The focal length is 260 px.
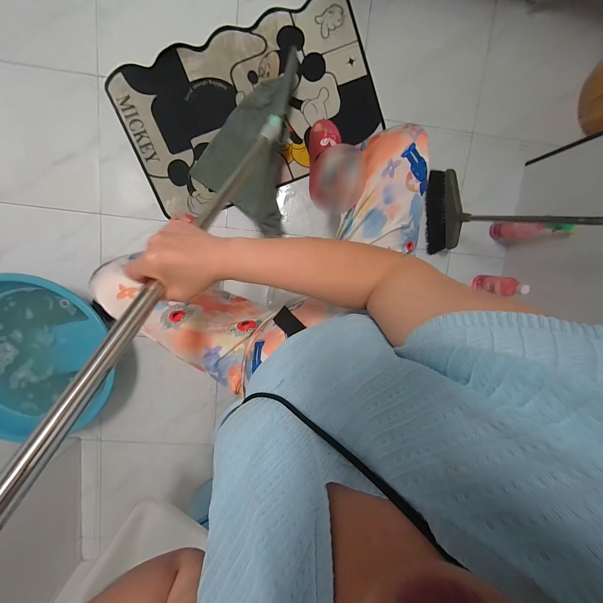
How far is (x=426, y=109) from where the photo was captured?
100.9 centimetres

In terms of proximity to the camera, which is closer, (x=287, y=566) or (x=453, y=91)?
(x=287, y=566)

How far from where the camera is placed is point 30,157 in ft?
2.64

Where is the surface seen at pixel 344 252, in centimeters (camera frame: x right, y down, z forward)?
(5.1, -5.8, 30.9)

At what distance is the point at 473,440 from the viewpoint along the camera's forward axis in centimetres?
15.4

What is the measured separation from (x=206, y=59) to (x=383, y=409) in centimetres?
109.9

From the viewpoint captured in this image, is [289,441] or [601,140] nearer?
[289,441]

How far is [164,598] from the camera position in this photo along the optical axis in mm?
273

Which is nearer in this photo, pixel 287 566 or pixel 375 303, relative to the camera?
pixel 287 566

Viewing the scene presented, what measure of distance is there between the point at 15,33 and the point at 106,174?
0.43 metres

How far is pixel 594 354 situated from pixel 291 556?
23.6 centimetres

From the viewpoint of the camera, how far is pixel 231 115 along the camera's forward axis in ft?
2.74

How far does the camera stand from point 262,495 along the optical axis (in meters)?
0.22

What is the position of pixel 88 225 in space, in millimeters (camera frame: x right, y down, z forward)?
(-680, -241, 830)

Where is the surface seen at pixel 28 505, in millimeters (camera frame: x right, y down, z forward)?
(-764, 572, 729)

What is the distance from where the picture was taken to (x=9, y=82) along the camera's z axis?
2.552 feet

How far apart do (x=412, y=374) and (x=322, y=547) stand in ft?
0.44

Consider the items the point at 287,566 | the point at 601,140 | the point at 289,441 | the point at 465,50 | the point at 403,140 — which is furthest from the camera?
the point at 465,50

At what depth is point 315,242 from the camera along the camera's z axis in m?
0.32

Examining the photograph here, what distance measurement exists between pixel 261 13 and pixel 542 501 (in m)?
1.24

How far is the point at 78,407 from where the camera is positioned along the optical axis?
21.5 centimetres

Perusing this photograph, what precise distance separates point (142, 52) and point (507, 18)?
4.090 feet

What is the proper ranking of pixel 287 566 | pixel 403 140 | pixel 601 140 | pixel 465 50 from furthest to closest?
pixel 465 50 > pixel 601 140 > pixel 403 140 > pixel 287 566
